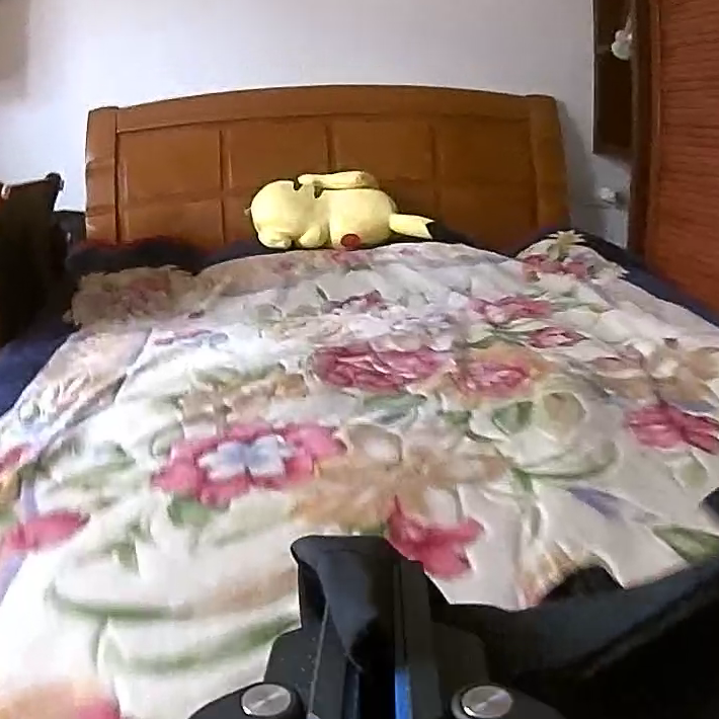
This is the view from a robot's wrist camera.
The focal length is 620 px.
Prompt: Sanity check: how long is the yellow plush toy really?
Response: 366 mm

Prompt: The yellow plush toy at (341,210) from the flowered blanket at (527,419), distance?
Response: 960 mm

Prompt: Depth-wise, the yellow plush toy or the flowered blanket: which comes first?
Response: The flowered blanket

